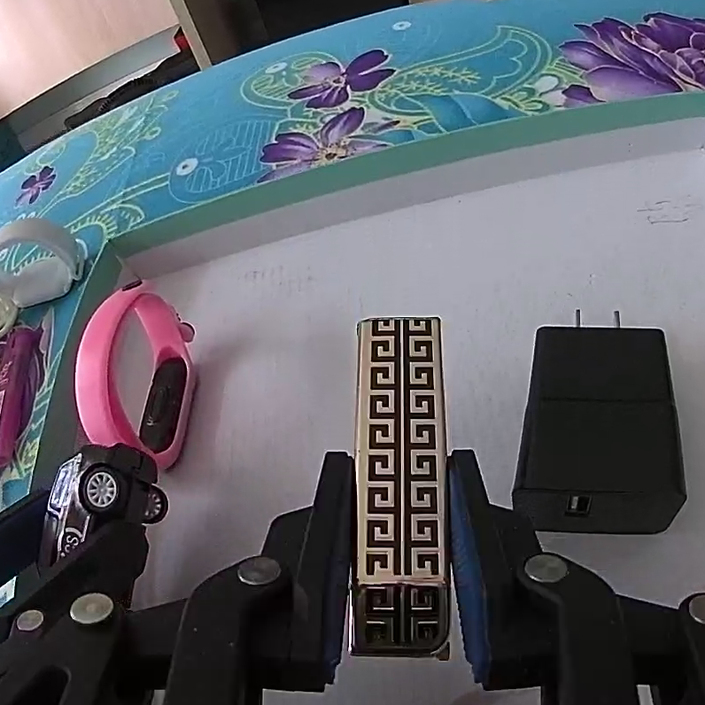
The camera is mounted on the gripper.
How wide is the gold-and-black patterned lighter, so I know how far to open the claw? [cm] No need to be exact.
2 cm
From where this photo was taken, how far away is the gold-and-black patterned lighter? [cm] No need to be exact.
11 cm
Can you measure the gold-and-black patterned lighter at 402,504 to the black charger at 599,453? [cm] No need to be exact.
5 cm
What is the distance between the camera and the black charger? [cm] No need to be exact.
12 cm
